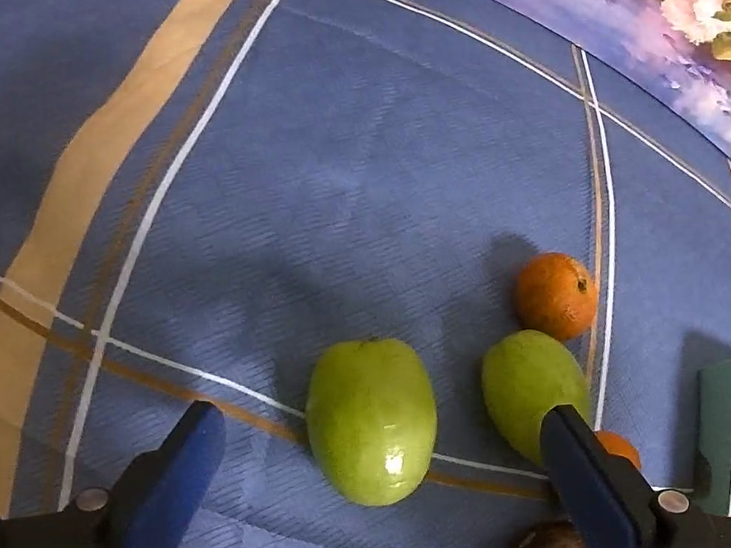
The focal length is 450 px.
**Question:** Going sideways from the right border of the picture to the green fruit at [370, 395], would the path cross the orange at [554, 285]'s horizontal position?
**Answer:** yes

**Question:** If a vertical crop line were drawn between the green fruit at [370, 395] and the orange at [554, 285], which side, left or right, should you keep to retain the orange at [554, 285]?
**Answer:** right

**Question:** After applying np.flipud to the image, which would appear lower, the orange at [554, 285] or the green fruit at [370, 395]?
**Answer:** the orange

